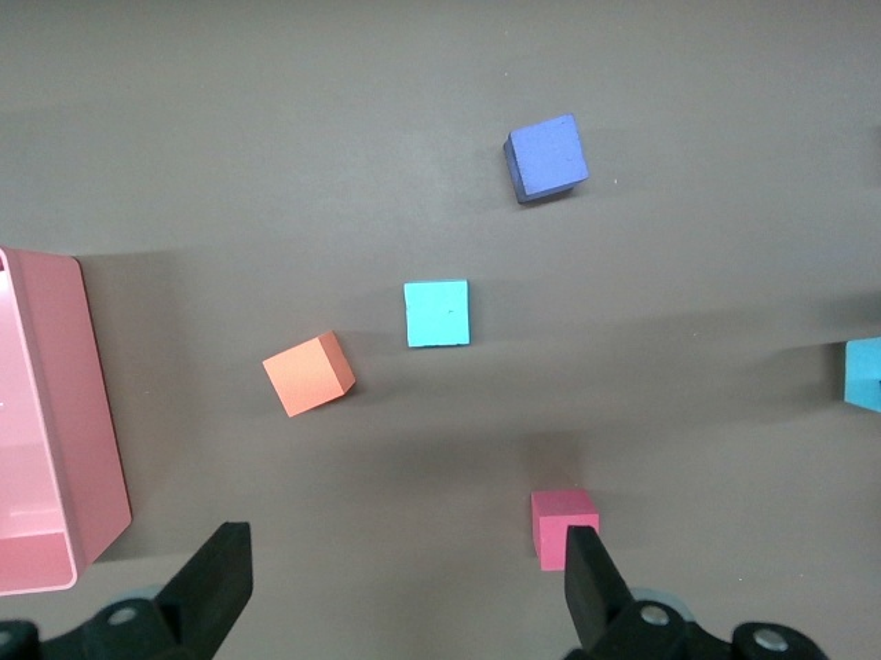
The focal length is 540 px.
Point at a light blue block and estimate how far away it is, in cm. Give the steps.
Location: (861, 351)
Opposite edges: (862, 340), (862, 406)
Span in pixels = 406 - 340 = 66 px
Real span ≈ 6.5 cm
Depth = focal length · real span / span in pixels = 540 · 6.5 / 66 = 53.2 cm
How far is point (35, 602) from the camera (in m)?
0.607
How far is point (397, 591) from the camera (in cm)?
59.9
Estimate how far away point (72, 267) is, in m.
0.536
